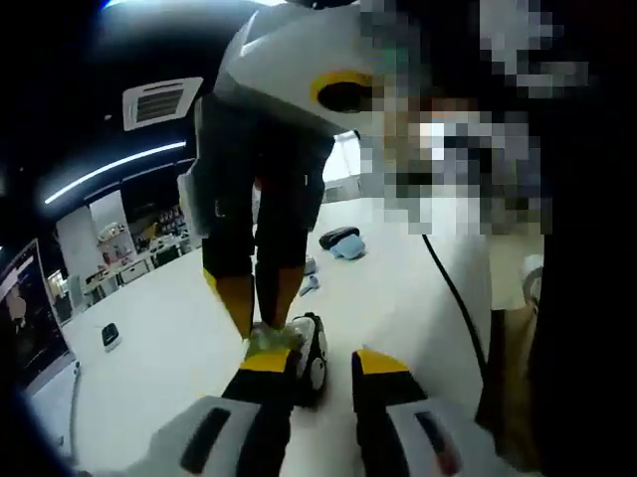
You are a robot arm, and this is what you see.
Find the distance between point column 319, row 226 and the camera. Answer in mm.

It's roughly 683 millimetres from the lens.

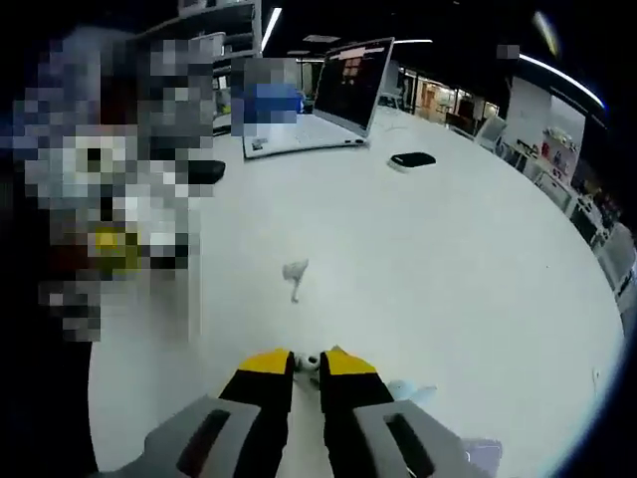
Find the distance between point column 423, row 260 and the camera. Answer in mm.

It's roughly 178 millimetres from the lens.

